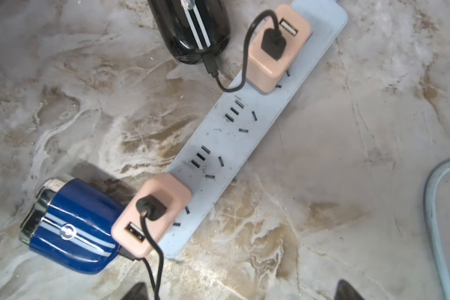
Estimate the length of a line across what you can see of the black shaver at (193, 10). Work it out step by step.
Real span ≈ 5.4 cm
Edges: (157, 25), (222, 0)
Apparent span = √((222 - 157)² + (25 - 0)²) = 70 px
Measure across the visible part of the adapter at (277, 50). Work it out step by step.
Real span ≈ 2.7 cm
Edges: (255, 35), (293, 61)
Apparent span = √((293 - 255)² + (61 - 35)²) = 46 px
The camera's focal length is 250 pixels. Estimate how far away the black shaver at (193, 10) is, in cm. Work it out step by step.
Depth = focal length · real span / apparent span = 250 · 5.4 / 70 = 19.3 cm
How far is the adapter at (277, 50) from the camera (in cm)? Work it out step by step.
Depth = focal length · real span / apparent span = 250 · 2.7 / 46 = 14.7 cm
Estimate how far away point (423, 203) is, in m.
0.229
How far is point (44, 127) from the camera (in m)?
0.212
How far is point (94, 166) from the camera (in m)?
0.214
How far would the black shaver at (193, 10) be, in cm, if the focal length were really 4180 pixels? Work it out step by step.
Depth = focal length · real span / apparent span = 4180 · 5.4 / 70 = 322.5 cm
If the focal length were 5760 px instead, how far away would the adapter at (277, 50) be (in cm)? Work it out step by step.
Depth = focal length · real span / apparent span = 5760 · 2.7 / 46 = 338.1 cm
